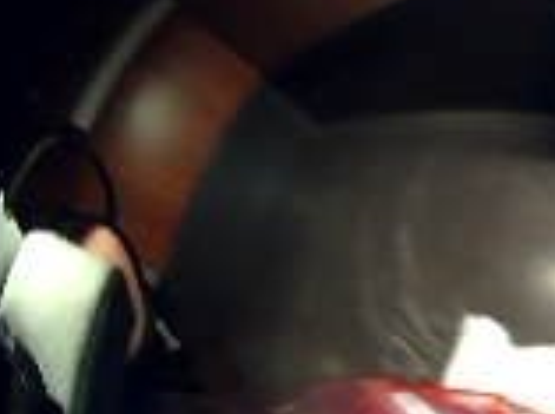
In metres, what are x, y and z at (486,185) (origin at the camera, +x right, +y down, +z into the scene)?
(0.245, -0.034, 0.287)

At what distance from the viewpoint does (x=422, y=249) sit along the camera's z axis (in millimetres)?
321

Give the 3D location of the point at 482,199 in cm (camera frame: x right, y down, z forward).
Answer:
(23.7, -1.5, 28.2)

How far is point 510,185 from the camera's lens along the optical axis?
258 mm

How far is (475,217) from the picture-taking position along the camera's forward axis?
280mm

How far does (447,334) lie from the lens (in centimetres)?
24.4

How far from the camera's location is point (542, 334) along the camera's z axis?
15.9 cm

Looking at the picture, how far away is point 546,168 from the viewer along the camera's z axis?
0.741 feet

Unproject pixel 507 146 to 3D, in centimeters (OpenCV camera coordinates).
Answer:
(27.6, -9.0, 28.2)

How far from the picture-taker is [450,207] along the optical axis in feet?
1.034

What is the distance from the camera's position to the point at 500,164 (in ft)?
0.923

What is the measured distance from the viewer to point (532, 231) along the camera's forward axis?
0.699ft
